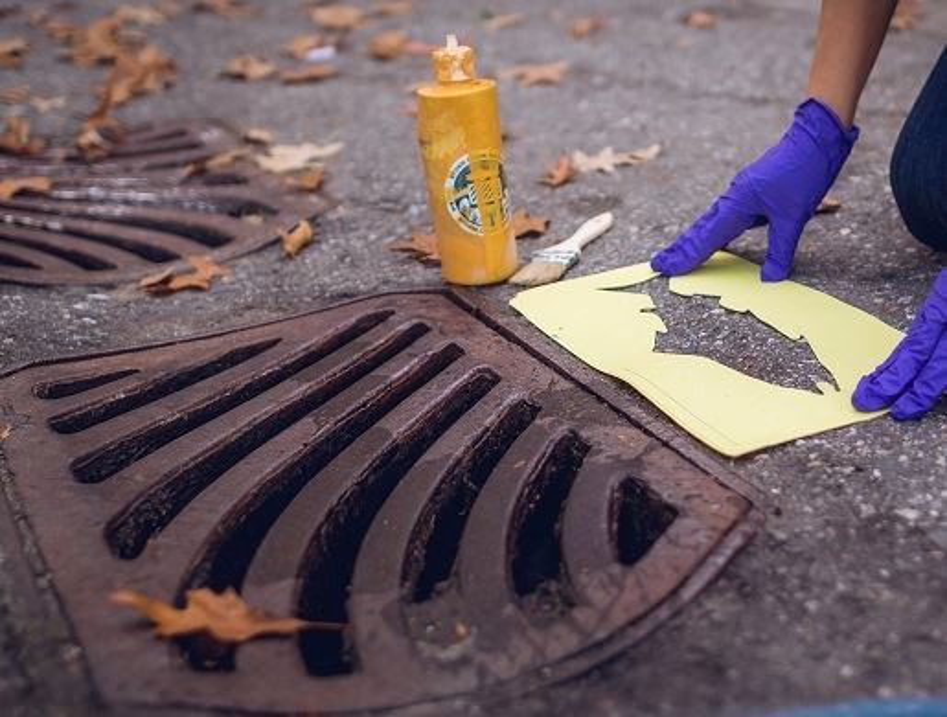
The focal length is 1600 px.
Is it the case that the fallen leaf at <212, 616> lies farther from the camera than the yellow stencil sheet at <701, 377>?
no
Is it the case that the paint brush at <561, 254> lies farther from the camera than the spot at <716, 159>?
no
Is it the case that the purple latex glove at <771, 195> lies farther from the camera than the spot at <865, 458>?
yes
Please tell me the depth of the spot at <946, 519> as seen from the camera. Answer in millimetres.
996mm
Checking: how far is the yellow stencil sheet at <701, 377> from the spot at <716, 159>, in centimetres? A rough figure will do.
46cm
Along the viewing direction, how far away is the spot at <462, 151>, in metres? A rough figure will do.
1.25m
